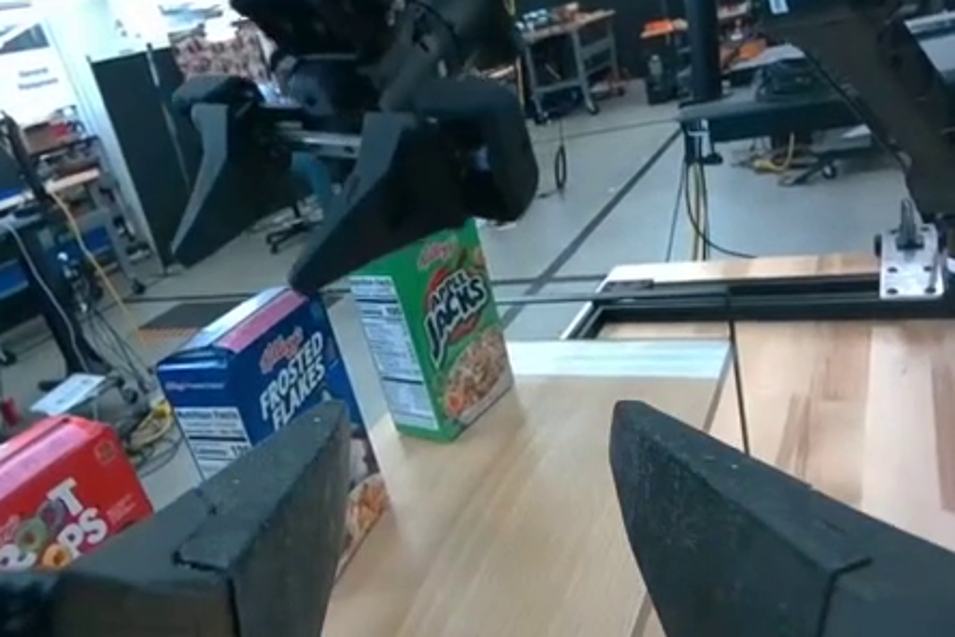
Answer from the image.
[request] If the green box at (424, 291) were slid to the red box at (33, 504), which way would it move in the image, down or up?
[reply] Down.
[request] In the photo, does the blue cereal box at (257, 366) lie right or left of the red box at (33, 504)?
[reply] Right.
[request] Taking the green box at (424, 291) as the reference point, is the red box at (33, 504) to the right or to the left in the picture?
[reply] Left.
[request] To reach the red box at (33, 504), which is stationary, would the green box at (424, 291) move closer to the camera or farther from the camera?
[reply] Closer.
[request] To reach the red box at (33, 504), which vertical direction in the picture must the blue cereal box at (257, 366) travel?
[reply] Down.
